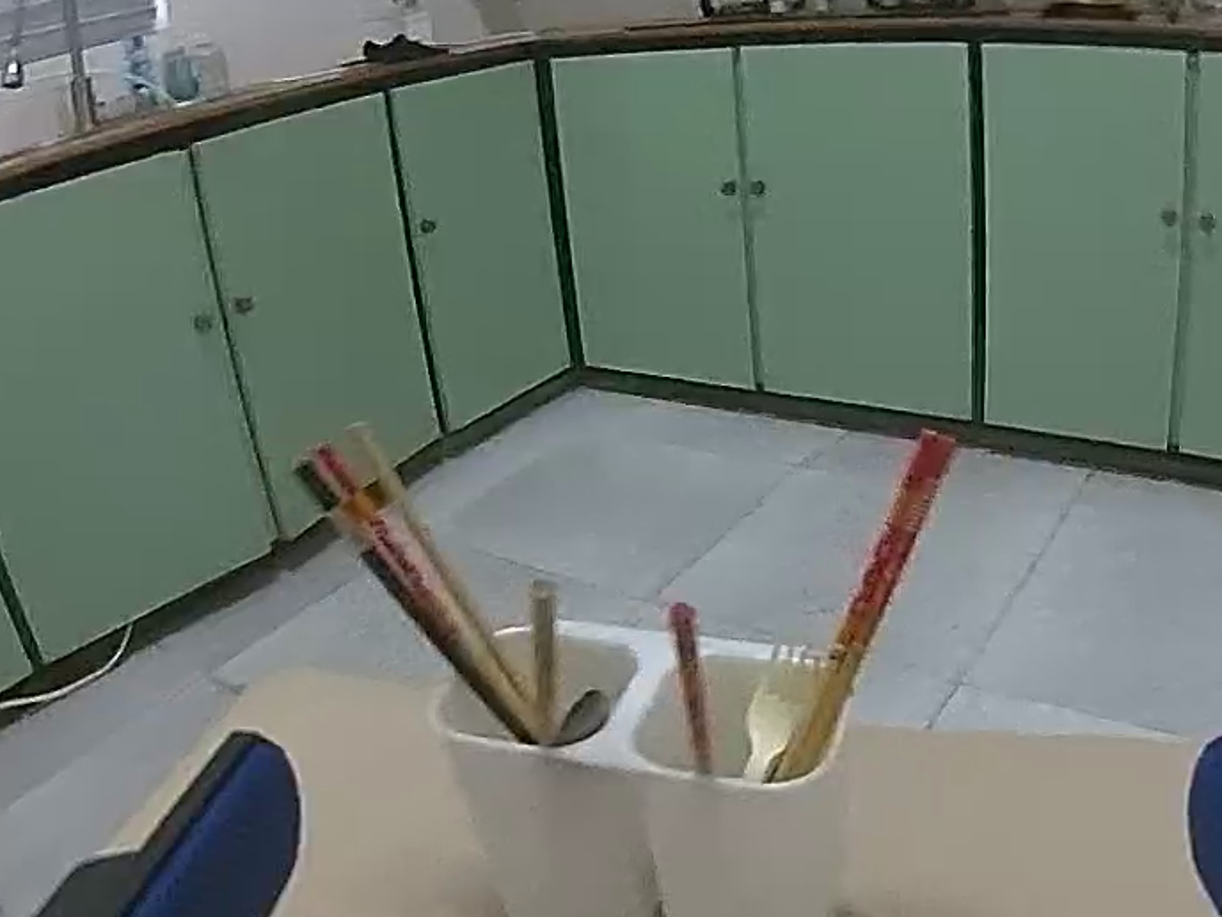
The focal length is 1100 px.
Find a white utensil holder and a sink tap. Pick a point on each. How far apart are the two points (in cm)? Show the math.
White utensil holder: at (588, 832), depth ~ 38.0 cm
Sink tap: at (86, 111), depth ~ 163.9 cm
Gap in the image plane ~ 135.5 cm
Depth gap = 163.9 - 38.0 = 125.9 cm
Total distance = sqrt(gap in the image plane**2 + depth gap**2) = sqrt(135.5**2 + 125.9**2) = 185.0 cm
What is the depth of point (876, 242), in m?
1.904
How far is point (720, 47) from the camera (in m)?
1.899
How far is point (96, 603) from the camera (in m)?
1.434
